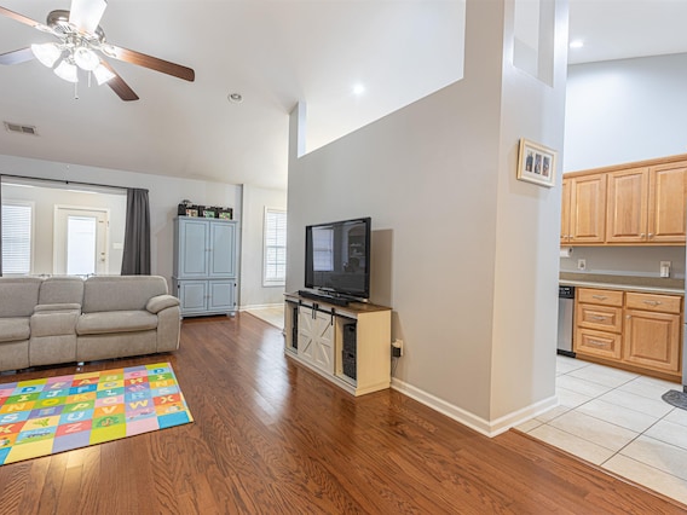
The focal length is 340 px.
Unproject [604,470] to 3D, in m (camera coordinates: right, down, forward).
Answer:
(1.43, 1.17, 1.86)

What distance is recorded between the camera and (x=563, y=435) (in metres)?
2.23

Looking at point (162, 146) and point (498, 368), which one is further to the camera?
point (162, 146)

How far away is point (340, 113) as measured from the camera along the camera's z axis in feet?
15.6

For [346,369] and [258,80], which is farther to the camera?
[258,80]

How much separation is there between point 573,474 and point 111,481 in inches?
95.9

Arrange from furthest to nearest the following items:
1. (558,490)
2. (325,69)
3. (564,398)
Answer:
(325,69), (564,398), (558,490)

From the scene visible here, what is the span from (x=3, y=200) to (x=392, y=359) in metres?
6.84

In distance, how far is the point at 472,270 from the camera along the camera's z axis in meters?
2.35

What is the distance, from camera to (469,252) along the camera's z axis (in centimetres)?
237

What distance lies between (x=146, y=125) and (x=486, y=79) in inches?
175

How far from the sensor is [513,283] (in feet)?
7.71

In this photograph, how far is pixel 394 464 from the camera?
1896 millimetres

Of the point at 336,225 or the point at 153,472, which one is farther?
the point at 336,225

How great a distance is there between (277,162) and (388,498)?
5.40 m

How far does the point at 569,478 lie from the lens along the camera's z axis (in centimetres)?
181

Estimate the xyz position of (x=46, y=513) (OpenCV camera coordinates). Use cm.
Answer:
(-133, 114, 150)

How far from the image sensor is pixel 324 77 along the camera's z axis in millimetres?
3924

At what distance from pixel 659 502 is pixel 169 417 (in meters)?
2.85

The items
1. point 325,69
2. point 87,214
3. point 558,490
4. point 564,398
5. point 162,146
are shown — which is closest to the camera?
point 558,490

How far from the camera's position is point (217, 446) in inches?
80.5

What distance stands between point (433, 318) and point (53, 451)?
257cm

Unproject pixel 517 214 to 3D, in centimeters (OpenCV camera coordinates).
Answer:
(120, -30, 234)
